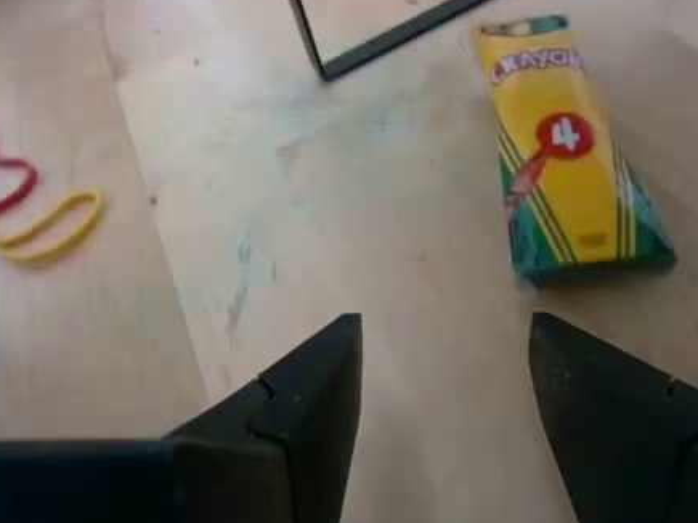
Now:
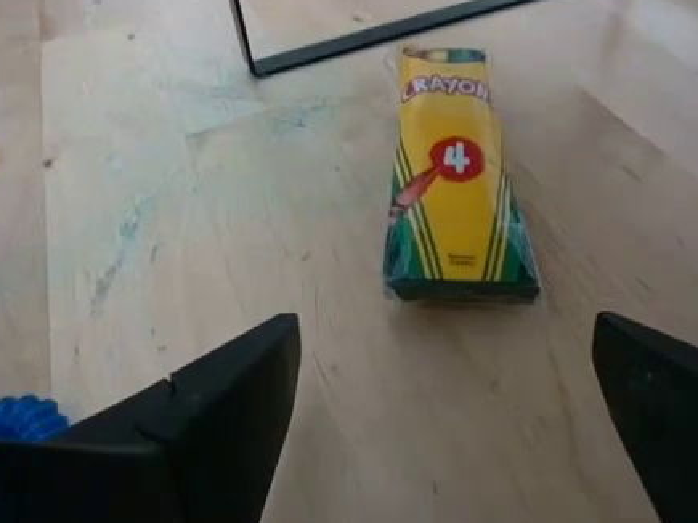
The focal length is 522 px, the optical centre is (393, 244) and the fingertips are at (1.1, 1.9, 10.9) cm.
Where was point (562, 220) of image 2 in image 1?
[680, 180]
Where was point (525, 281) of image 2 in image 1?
[661, 252]
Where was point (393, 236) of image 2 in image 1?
[516, 226]
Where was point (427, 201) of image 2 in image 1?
[544, 185]
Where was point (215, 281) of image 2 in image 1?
[339, 295]
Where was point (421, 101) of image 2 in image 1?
[514, 82]
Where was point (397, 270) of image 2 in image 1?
[527, 260]
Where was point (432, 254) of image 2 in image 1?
[560, 238]
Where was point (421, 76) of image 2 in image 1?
[508, 54]
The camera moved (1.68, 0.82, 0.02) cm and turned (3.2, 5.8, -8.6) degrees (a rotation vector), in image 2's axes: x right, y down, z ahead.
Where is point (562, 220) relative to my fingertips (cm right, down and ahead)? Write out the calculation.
Match in image 1: (680, 180)
Lens distortion: small
Without the rotation = (680, 180) rotated by (-3.2, -5.8, 8.6) degrees = (618, 249)
Parallax in x = 618 − 562 = 56 px
Pixels from centre = 618 − 393 = 225 px
Depth = (focal length × move right − pixels from centre × move ahead) ÷ parallax = (522 × 1.68 − 225 × 0.02) ÷ 56 = (876.96 − 4.5) ÷ 56 = 872.46 ÷ 56 = 15.6 cm
Right of the camera = (x − centre x) × depth ÷ focal length = (562 − 393) × 15.6 ÷ 522 = 5.1 cm
Down from the camera = (y − centre y) × depth ÷ focal length = (220 − 244) × 15.6 ÷ 522 = -0.7 cm
Offset = (right, down, depth) − fingertips = (5.1, -0.7, 15.6) − (1.1, 1.9, 10.9) = (4.0, -2.6, 4.7) cm
Would closing now pinch that exact spot? no
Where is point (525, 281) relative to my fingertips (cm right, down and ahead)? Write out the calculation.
Match in image 1: (661, 252)
Lens distortion: small
Without the rotation = (661, 252) rotated by (-3.2, -5.8, 8.6) degrees = (592, 315)
Parallax in x = 592 − 525 = 67 px
Pixels from centre = 592 − 393 = 199 px
Depth = (focal length × move right − pixels from centre × move ahead) ÷ parallax = (522 × 1.68 − 199 × 0.02) ÷ 67 = (876.96 − 3.98) ÷ 67 = 872.98 ÷ 67 = 13.0 cm
Right of the camera = (x − centre x) × depth ÷ focal length = (525 − 393) × 13.0 ÷ 522 = 3.3 cm
Down from the camera = (y − centre y) × depth ÷ focal length = (281 − 244) × 13.0 ÷ 522 = 0.9 cm
Offset = (right, down, depth) − fingertips = (3.3, 0.9, 13.0) − (1.1, 1.9, 10.9) = (2.2, -1.0, 2.1) cm
Would closing now pinch that exact spot? no
